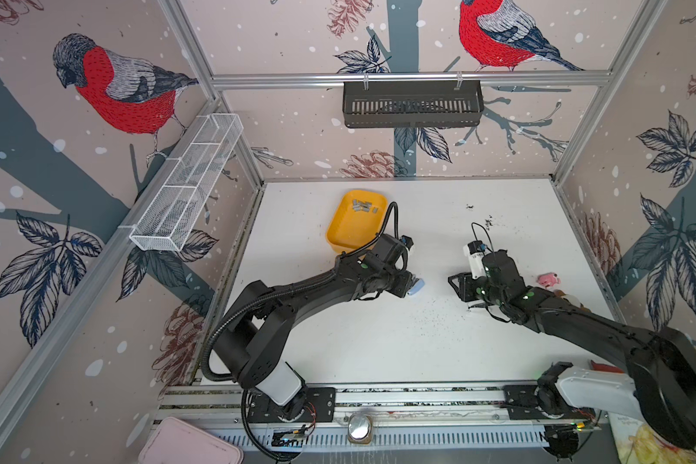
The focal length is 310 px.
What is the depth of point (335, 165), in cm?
123.7
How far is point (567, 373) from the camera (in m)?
0.658
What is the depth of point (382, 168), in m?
1.252
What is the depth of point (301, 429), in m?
0.723
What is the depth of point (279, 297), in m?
0.479
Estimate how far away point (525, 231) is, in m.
1.075
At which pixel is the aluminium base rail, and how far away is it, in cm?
(494, 415), 73.5 cm
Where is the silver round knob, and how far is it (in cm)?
(358, 422), 63.3 cm
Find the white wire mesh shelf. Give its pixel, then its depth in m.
(185, 179), 0.801 m
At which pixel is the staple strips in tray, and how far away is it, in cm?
(357, 205), 114.7 cm
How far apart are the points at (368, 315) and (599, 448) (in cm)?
60.4
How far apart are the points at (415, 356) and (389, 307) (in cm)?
14.9
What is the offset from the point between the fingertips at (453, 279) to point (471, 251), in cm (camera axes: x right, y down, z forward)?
3.1, -8.9, -8.2
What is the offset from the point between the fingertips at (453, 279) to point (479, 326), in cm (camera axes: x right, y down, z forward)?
7.2, 12.9, -0.4
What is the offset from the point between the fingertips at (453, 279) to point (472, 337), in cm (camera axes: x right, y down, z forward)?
4.8, 15.4, -1.9
